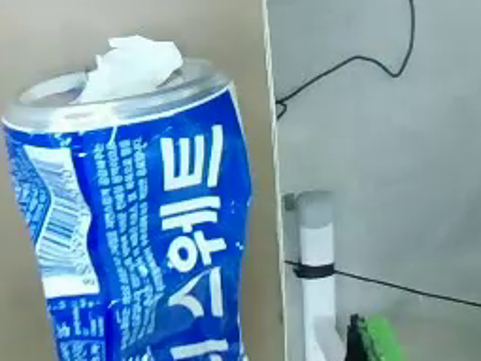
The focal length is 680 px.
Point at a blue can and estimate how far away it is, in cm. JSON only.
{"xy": [132, 188], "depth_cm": 13.3}
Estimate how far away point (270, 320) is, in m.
0.197
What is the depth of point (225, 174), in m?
0.141
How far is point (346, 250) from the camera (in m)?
1.170
